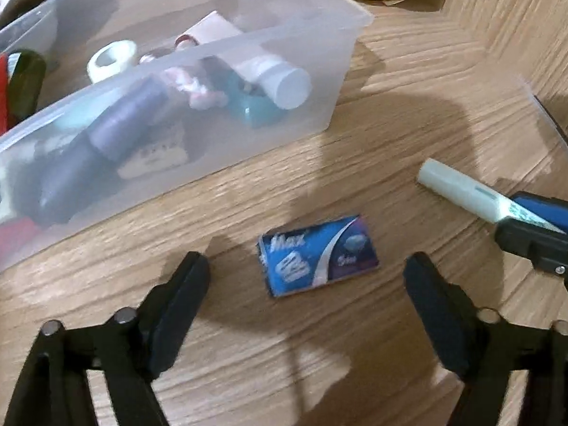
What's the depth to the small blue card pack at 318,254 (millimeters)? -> ~121 millimeters
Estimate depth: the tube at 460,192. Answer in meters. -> ~0.134 meters
